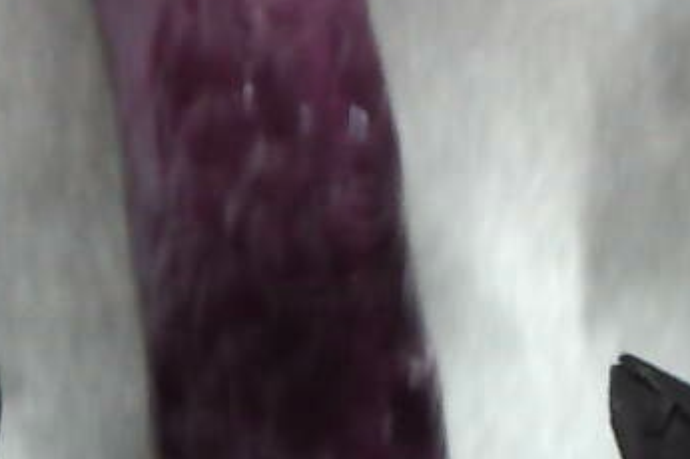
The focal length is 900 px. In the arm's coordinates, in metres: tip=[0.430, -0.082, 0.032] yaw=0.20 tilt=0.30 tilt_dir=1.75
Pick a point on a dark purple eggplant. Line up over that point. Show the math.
Dark purple eggplant: pixel (276, 328)
Spot straight below the gripper: (307, 390)
Gap right in the picture: about -0.004 m
Gap up in the picture: about 0.013 m
Picture right, in the arm's axes = (cos(yaw), sin(yaw)) = (cos(0.20), sin(0.20)) = (0.980, 0.199)
Picture up, in the arm's axes = (-sin(yaw), cos(yaw)) = (-0.199, 0.980)
Move = gap right * picture right + gap up * picture up = -0.004 * (0.980, 0.199) + 0.013 * (-0.199, 0.980) = (-0.007, 0.012) m
New position = tip + move = (0.430, -0.082) + (-0.007, 0.012) = (0.423, -0.070) m
Length of the move = sqrt((-0.007)^2 + 0.012^2) = 0.014 m
Already lined up (within 0.02 m)? 0.014 < 0.02, so yes
